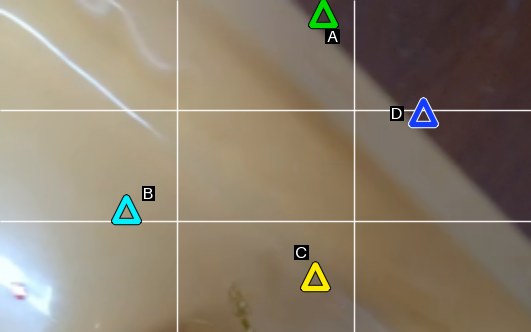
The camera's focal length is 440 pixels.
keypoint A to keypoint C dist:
62 millimeters
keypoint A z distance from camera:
116 millimeters
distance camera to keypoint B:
107 millimeters
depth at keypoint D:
125 millimeters
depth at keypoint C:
123 millimeters
